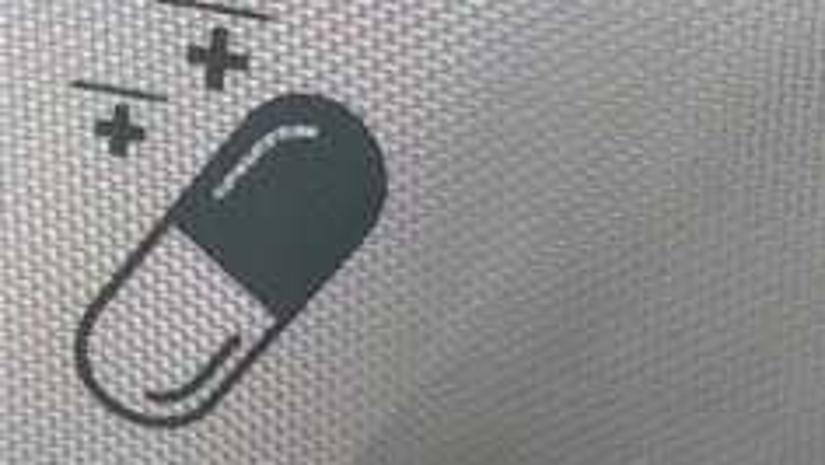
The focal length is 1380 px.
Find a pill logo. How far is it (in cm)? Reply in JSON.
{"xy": [277, 211], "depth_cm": 13.9}
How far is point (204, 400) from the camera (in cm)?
14.2
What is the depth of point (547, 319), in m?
0.145
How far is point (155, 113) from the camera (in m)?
0.137
